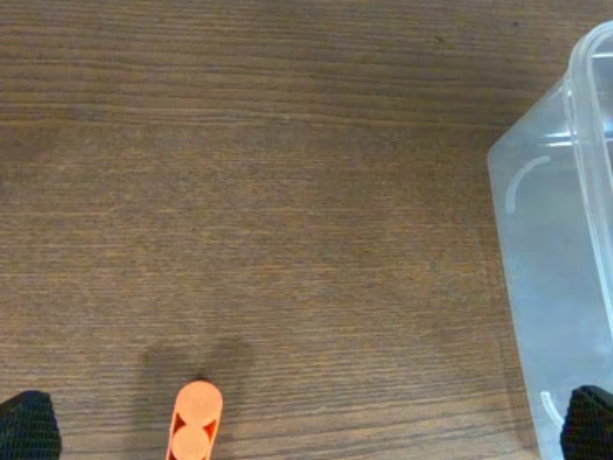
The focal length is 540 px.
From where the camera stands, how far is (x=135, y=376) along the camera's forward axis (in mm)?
242

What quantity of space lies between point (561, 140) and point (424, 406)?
134mm

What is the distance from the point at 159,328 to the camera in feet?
0.81

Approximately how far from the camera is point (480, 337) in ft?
0.85

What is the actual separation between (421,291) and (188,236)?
0.12 meters

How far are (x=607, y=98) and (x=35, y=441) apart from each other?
0.25 meters

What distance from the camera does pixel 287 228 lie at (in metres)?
0.26

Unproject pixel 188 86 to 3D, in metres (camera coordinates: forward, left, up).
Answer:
(0.273, 0.060, 0.073)

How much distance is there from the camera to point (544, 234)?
234 millimetres

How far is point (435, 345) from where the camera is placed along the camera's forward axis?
0.845ft

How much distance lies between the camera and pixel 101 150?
262mm

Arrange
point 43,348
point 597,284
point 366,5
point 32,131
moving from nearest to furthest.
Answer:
1. point 597,284
2. point 43,348
3. point 32,131
4. point 366,5

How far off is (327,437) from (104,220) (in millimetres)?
145

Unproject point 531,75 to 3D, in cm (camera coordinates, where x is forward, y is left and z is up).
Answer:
(29.4, -12.5, 8.6)

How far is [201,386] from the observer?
0.22m

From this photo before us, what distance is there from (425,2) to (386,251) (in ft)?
0.47

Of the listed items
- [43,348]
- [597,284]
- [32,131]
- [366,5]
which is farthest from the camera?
[366,5]

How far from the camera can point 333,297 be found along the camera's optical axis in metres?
0.26

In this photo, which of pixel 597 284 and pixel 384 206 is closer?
pixel 597 284

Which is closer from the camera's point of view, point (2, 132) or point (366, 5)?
point (2, 132)

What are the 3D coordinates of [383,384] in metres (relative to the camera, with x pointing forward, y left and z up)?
(0.251, -0.036, -0.073)

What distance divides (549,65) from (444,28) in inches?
2.48
